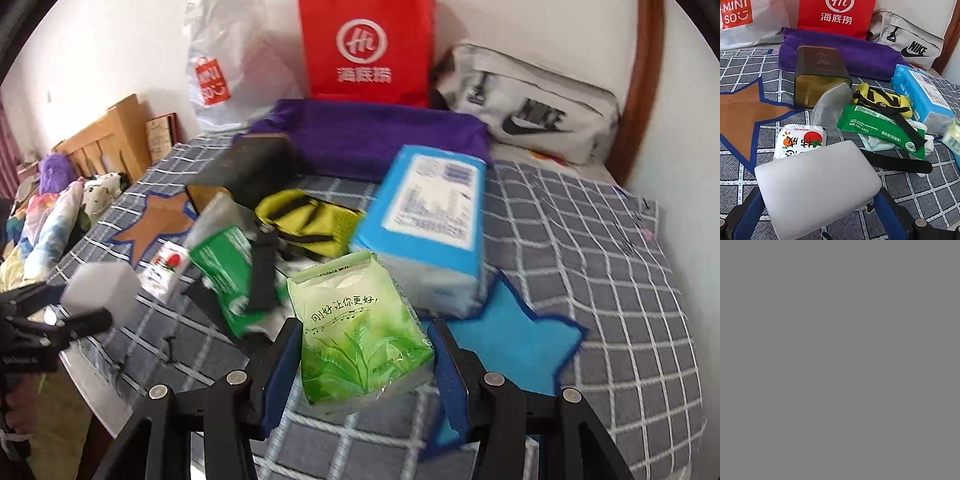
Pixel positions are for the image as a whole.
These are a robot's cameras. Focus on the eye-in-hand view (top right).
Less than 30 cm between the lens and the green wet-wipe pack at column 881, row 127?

yep

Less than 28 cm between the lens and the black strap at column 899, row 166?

yep

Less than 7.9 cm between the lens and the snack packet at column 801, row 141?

nope

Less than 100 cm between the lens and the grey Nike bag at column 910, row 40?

yep

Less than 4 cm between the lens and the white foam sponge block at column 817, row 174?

nope

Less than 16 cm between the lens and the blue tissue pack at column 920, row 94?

nope

